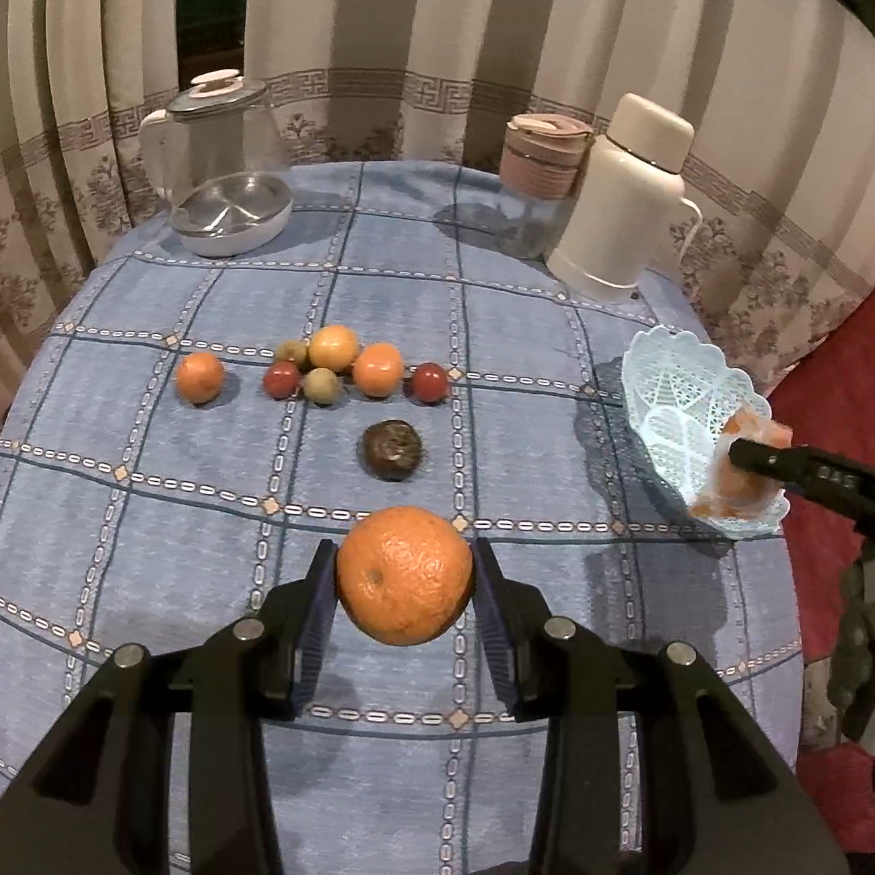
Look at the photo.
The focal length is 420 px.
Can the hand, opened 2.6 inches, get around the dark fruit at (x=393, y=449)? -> Yes.
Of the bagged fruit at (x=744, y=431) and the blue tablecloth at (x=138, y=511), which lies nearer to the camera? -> The bagged fruit.
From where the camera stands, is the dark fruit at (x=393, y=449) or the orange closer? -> The orange.
